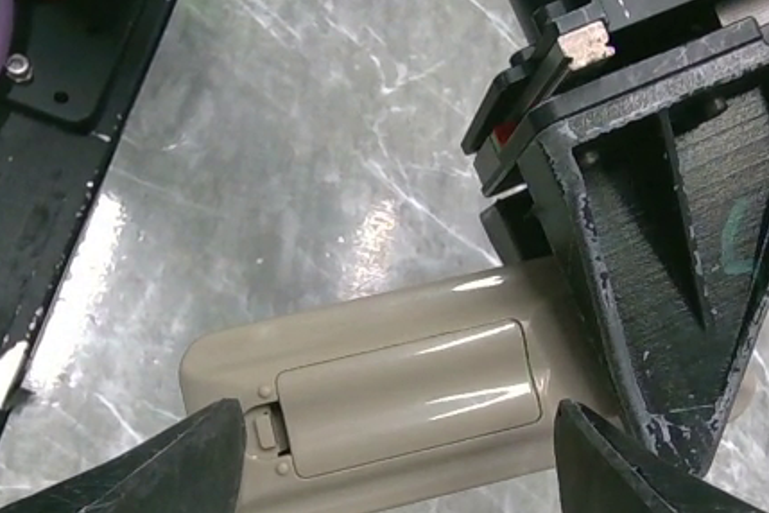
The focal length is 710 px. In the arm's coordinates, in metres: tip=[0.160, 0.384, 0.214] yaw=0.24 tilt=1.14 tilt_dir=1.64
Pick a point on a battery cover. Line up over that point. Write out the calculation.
Battery cover: at (407, 397)
Where the gripper would land: (387, 423)
Offset right in the image ≈ 0.005 m
Offset up in the image ≈ 0.006 m
Image right, in the arm's axes = (cos(yaw), sin(yaw)) = (cos(0.24), sin(0.24)) = (0.971, 0.238)
Image up, in the arm's axes = (-sin(yaw), cos(yaw)) = (-0.238, 0.971)
Move = offset right × image right + offset up × image up = 0.005 × (0.971, 0.238) + 0.006 × (-0.238, 0.971) = (0.003, 0.007) m
Goal = tip + move = (0.160, 0.384) + (0.003, 0.007) = (0.163, 0.391) m
Length of the move = √(0.003² + 0.007²) = 0.008 m
Lined up already (within 0.02 m)? 0.008 < 0.02, so yes
